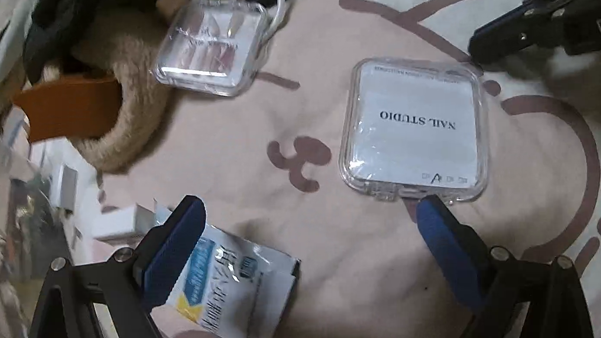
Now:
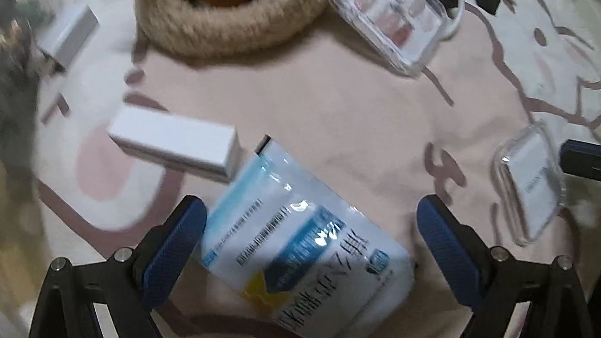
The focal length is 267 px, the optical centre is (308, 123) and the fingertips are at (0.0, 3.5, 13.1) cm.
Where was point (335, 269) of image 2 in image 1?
[220, 280]
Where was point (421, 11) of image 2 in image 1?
[241, 24]
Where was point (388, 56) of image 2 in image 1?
[214, 91]
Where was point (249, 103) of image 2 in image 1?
[151, 181]
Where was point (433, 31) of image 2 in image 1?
[253, 35]
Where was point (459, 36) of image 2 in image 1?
[295, 12]
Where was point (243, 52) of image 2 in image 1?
[141, 148]
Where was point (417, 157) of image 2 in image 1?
[264, 160]
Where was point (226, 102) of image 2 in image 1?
[142, 187]
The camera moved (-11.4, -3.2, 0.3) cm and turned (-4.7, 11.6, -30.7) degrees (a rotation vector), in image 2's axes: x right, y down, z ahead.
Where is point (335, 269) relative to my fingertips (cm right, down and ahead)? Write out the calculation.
Same point in image 1: (220, 280)
Lens distortion: too large to triangulate
Estimated depth ~ 10.4 cm
Right of the camera ~ 1.2 cm
Down from the camera ~ 6.4 cm
From the fingertips = (right, down, depth) - fingertips = (1.2, 6.4, 10.4) - (0.0, 3.5, 13.1) = (1.2, 2.9, -2.7) cm
Between the fingers? no
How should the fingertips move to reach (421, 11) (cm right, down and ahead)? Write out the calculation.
Same point in image 1: (241, 24)
Lens distortion: too large to triangulate
Estimated depth ~ 16.0 cm
Right of the camera ~ 7.8 cm
Down from the camera ~ -7.7 cm
From the fingertips = (right, down, depth) - fingertips = (7.8, -7.7, 16.0) - (0.0, 3.5, 13.1) = (7.8, -11.2, 2.9) cm
Between the fingers? no
